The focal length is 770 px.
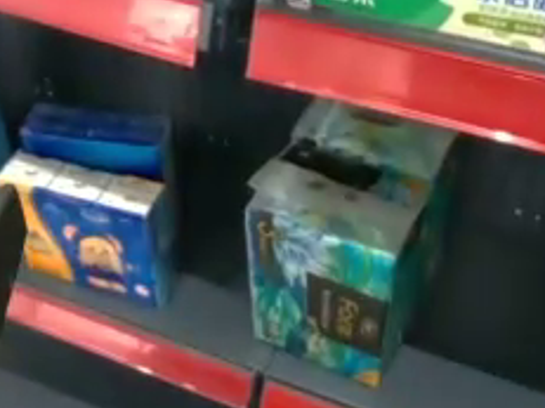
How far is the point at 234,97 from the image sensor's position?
0.899 m

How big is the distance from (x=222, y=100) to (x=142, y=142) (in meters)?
0.179

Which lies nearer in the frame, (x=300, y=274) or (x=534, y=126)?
(x=534, y=126)

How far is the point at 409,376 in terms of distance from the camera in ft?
2.493

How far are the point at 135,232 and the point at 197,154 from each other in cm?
23.1

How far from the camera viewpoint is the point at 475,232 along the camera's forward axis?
0.873m

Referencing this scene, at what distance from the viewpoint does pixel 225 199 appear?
3.041ft

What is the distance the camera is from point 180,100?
0.939 m

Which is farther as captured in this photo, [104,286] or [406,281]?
[104,286]

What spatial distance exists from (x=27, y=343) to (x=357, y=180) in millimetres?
851

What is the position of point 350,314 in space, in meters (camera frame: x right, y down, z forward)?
(0.068, 0.100, 0.684)

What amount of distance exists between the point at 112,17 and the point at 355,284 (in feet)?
0.967

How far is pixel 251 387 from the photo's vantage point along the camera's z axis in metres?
0.773

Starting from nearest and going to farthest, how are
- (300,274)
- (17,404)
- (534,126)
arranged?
(534,126) < (300,274) < (17,404)

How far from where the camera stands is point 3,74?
3.183 feet

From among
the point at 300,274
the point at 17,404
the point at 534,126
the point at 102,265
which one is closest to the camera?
the point at 534,126

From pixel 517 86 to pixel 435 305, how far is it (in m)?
0.435

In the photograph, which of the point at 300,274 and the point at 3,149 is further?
the point at 3,149

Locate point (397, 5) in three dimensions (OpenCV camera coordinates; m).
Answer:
(0.068, -0.108, 0.435)

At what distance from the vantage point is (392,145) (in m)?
0.690

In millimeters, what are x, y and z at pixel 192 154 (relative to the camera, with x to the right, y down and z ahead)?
(-102, -59, 973)

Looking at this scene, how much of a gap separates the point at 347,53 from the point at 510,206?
0.466m

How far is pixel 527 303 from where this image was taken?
810 millimetres
